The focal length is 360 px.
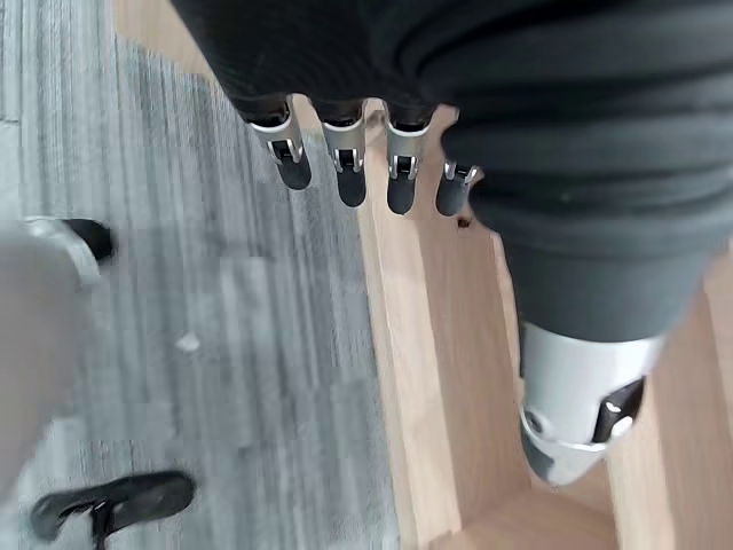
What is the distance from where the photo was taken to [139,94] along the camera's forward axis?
1.879ft

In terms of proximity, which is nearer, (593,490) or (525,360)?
(525,360)

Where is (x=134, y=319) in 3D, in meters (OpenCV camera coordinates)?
(-0.360, 0.037, 0.535)

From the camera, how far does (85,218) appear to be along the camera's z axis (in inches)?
20.42

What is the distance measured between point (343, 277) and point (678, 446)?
56.9 cm

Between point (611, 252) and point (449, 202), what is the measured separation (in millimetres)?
114

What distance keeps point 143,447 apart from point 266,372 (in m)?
0.199

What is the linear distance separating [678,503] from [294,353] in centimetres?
57.7

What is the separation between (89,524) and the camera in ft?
1.562

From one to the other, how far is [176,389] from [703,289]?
2.699ft

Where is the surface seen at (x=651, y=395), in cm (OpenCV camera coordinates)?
(31.9, 11.8, 42.0)

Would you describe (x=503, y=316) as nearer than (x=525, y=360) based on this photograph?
No

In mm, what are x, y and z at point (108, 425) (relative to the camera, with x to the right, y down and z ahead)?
(-376, 184, 503)

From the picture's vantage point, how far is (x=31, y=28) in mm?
508

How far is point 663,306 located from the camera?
6.2 cm

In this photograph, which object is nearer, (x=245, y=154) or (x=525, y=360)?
(x=525, y=360)

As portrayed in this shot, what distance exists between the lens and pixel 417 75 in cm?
6.1

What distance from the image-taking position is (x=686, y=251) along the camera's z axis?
0.056 meters

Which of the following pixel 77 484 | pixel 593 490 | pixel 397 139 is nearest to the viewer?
pixel 397 139

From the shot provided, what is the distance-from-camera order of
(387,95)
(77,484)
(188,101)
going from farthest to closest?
(188,101)
(77,484)
(387,95)

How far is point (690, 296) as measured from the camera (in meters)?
0.063

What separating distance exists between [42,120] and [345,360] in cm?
59.5

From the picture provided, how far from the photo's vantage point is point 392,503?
0.726m
